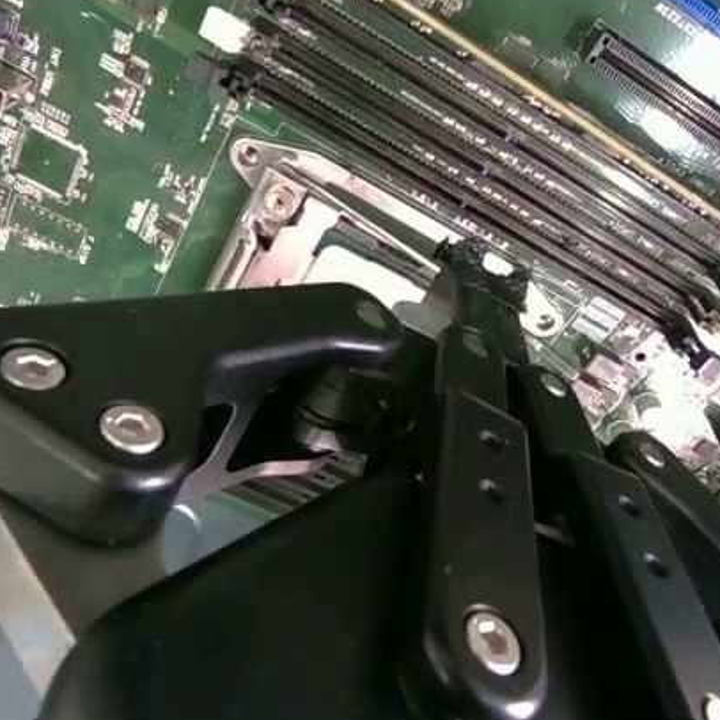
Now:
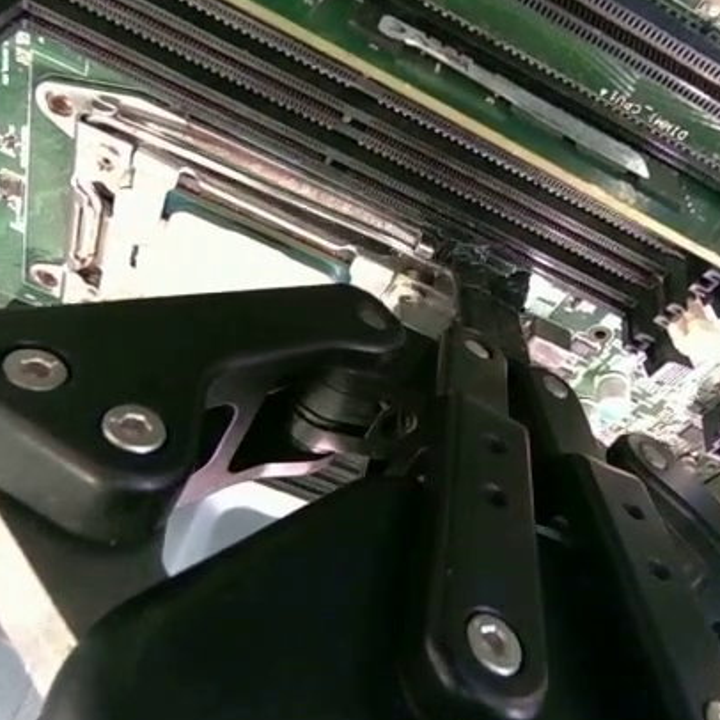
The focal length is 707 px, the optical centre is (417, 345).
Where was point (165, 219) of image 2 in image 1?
[316, 253]
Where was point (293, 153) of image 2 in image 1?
[436, 198]
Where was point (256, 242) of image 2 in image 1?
[391, 271]
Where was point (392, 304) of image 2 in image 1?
hidden
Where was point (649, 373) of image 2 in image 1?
[696, 368]
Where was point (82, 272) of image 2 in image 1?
hidden
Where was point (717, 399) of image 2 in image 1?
out of view
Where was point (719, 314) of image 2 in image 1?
out of view
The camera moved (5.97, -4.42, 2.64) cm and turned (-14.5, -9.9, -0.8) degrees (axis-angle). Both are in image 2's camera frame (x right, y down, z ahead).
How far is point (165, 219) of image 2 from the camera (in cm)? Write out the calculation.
Match in image 1: (316, 253)
Lens distortion: small
With the camera's turn undone = (316, 253) rotated by (14.5, 9.9, 0.8) degrees = (440, 61)
Shift in x = 440 - 165 = 275 px
Pixels from centre = 440 - 417 = 23 px
Depth = (focal length · move right - pixels from centre · move ahead) / shift = (707 · 5.97 - 23 · 2.64) / 275 = (4220.79 - 60.72) / 275 = 4160.07 / 275 = 15.1 cm
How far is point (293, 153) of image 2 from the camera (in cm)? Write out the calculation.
Match in image 1: (436, 198)
Lens distortion: small
With the camera's turn undone = (436, 198) rotated by (14.5, 9.9, 0.8) degrees = (572, -8)
Shift in x = 572 - 293 = 279 px
Pixels from centre = 572 - 417 = 155 px
Depth = (focal length · move right - pixels from centre · move ahead) / shift = (707 · 5.97 - 155 · 2.64) / 279 = (4220.79 - 409.2) / 279 = 3811.59 / 279 = 13.7 cm
